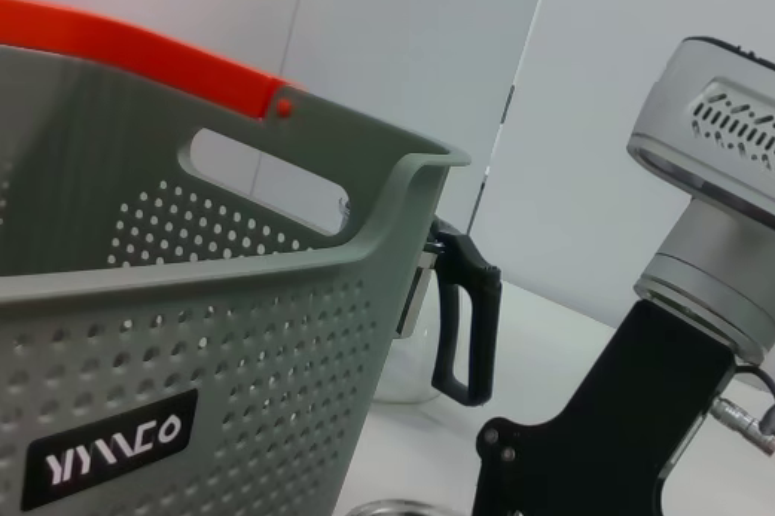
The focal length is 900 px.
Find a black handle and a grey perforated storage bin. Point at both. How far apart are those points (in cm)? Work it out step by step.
Black handle: pixel (461, 266), depth ≈ 56.9 cm
Grey perforated storage bin: pixel (167, 512), depth ≈ 29.5 cm
Difference in the image plane ≈ 12.0 cm
Depth difference = 56.9 - 29.5 = 27.4 cm
Straight-line distance = sqrt(difference in the image plane^2 + depth difference^2) = sqrt(12.0^2 + 27.4^2) = 29.9 cm
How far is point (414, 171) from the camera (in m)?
0.336
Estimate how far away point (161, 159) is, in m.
0.490
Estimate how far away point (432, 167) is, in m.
0.356
